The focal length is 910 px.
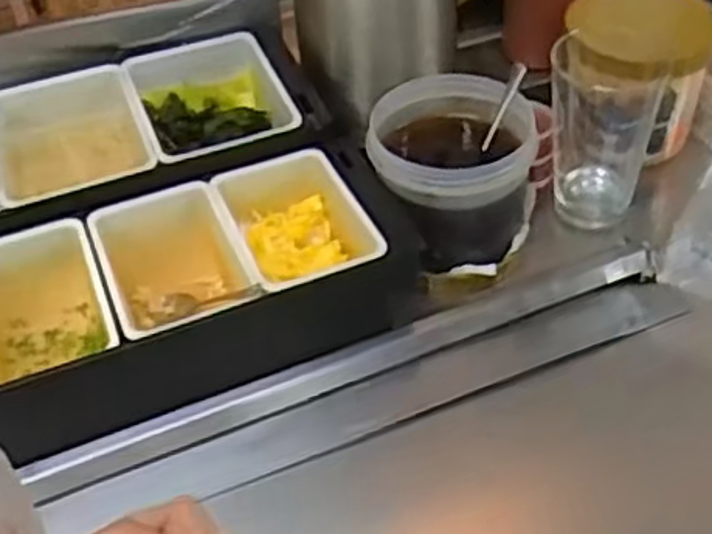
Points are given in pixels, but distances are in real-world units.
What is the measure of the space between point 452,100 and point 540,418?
0.274 m

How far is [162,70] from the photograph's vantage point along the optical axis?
0.767 meters

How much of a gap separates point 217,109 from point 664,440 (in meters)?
0.453

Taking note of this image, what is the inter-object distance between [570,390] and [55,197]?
1.380 feet

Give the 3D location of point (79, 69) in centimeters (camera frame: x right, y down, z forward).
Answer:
(-22.7, -16.3, 76.4)

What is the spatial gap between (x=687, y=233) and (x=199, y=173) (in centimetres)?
36.2

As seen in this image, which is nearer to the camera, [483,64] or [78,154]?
[78,154]

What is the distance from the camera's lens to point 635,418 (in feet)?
2.324

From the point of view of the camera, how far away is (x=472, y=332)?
0.649 metres

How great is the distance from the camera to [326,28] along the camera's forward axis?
29.52 inches

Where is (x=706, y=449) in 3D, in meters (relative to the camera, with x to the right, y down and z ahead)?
(0.260, 0.135, 0.667)

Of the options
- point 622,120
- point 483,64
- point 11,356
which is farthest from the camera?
point 483,64

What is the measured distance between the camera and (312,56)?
77.3cm

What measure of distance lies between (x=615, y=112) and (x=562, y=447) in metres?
0.281

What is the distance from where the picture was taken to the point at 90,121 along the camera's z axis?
0.745m

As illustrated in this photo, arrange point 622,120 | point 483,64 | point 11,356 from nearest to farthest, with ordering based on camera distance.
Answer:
1. point 11,356
2. point 622,120
3. point 483,64

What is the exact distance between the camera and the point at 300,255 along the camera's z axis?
684mm

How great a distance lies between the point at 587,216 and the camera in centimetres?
76.5

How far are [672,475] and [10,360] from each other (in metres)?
0.498

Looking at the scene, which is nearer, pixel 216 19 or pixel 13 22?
pixel 13 22

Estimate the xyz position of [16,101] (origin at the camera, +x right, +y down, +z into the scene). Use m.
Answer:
(-0.262, -0.128, 0.720)

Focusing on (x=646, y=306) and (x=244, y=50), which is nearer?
(x=646, y=306)

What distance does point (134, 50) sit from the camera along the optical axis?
30.25 inches
